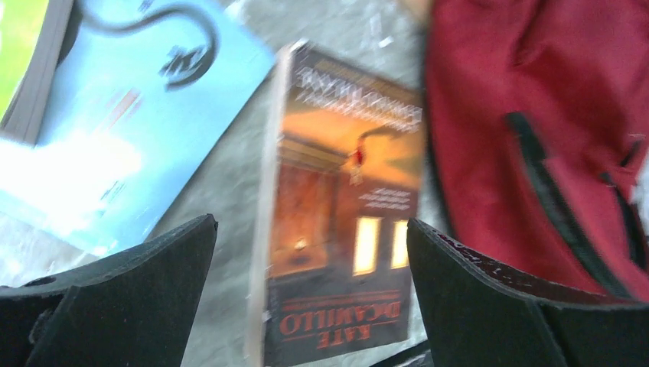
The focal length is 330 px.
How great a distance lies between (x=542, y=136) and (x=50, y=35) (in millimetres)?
385

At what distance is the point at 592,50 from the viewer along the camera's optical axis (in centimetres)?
28.3

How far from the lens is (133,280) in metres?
0.085

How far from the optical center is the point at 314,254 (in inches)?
8.32

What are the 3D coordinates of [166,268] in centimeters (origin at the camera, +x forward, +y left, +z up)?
(10.3, 4.9, -2.6)

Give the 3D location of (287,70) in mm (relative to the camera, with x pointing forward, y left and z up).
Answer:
(196, 22, 68)

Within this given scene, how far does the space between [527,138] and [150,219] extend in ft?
0.762

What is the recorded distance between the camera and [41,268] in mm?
163

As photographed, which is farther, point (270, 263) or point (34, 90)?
point (270, 263)

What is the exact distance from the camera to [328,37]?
239mm

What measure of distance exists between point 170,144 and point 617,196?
0.472m

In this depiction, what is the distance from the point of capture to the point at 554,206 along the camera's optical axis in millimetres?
209

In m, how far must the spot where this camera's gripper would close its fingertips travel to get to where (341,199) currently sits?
0.076

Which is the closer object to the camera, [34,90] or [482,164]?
[34,90]

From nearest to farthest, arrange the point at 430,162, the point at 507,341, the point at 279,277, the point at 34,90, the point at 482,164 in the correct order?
the point at 507,341 → the point at 34,90 → the point at 279,277 → the point at 482,164 → the point at 430,162

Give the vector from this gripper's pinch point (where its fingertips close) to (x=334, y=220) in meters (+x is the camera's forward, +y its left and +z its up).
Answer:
(0.070, -0.013, -0.006)

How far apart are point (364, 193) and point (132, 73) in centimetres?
15.6

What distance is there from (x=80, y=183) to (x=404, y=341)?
0.841 ft

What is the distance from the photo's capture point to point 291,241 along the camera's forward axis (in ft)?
0.664

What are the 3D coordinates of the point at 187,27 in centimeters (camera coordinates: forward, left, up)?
(18.1, 7.5, 8.8)

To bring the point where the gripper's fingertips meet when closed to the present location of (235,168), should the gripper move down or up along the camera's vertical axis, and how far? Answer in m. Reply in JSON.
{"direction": "up", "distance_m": 0.028}

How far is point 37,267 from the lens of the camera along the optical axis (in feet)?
0.531

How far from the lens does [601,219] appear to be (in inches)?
13.13

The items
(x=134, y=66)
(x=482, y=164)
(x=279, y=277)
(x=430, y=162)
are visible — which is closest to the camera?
(x=134, y=66)

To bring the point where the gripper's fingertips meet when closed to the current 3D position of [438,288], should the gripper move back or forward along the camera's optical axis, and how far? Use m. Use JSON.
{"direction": "back", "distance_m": 0.043}

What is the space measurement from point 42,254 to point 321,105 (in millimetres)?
170

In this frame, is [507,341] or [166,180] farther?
[166,180]
